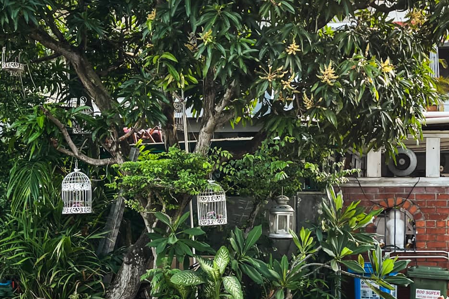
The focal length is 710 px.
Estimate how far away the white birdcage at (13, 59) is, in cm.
709.4
